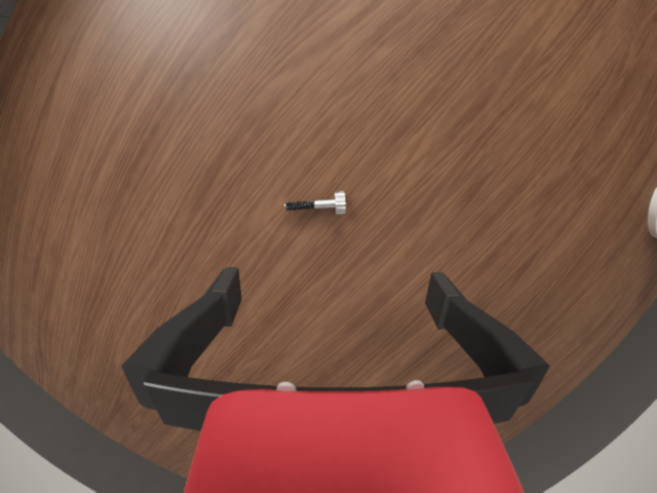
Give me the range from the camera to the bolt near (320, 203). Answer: Roughly 25.1 cm.
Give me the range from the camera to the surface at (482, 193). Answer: Roughly 26.4 cm.
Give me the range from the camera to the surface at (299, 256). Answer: Roughly 28.4 cm.
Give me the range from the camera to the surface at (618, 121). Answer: Roughly 22.9 cm.
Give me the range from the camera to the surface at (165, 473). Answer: Roughly 169.7 cm.
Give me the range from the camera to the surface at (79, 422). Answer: Roughly 149.1 cm.
